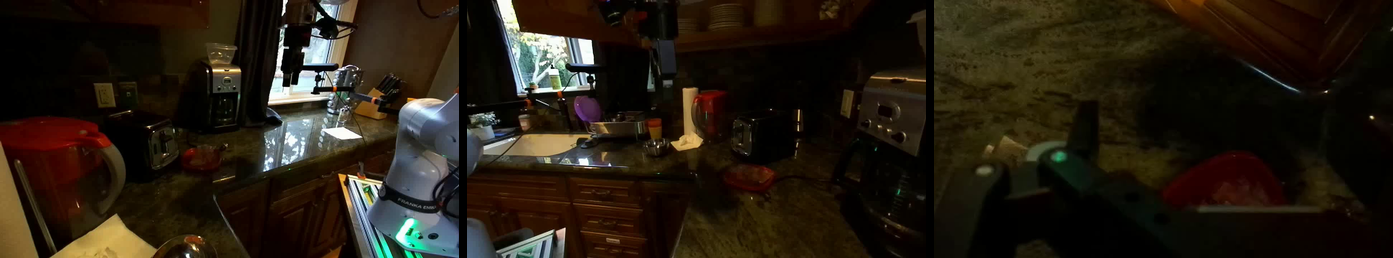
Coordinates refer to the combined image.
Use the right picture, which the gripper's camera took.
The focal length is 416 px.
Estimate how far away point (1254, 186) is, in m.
0.53
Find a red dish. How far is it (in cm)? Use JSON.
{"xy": [1232, 180], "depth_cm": 52.2}
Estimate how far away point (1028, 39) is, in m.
0.47
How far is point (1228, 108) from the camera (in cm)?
51.0
